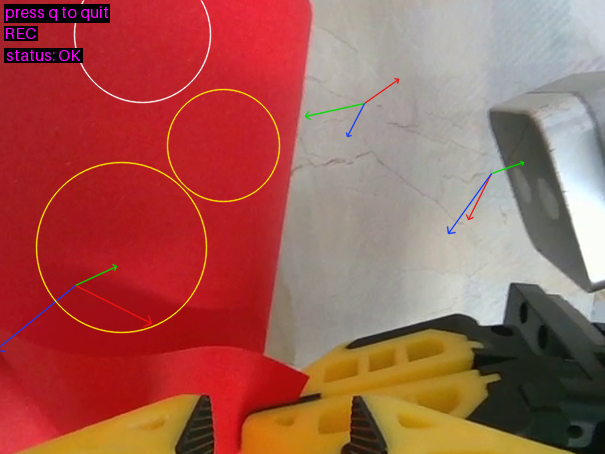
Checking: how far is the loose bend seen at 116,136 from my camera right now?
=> The camera sees the loose bend seen at 116,136 at a depth of 0.114 m.
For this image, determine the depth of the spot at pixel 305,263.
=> The depth of the spot at pixel 305,263 is 0.170 m.
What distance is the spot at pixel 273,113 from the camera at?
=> The photo places the spot at pixel 273,113 at a depth of 0.151 m.
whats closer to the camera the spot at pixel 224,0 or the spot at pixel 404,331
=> Weighing the spot at pixel 224,0 against the spot at pixel 404,331 for camera distance, the nearer is the spot at pixel 224,0.
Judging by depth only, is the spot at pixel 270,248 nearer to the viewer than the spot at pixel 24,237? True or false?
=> False
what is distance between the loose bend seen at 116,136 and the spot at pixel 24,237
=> The straight-line distance between the loose bend seen at 116,136 and the spot at pixel 24,237 is 0.030 m.
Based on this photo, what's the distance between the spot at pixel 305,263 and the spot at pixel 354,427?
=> A straight line from the spot at pixel 305,263 to the spot at pixel 354,427 would be 0.083 m long.
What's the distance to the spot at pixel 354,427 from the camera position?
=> The spot at pixel 354,427 is at a depth of 0.091 m.
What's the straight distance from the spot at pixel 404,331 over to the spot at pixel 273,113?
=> The spot at pixel 273,113 lies at a distance from the spot at pixel 404,331 of about 0.076 m.
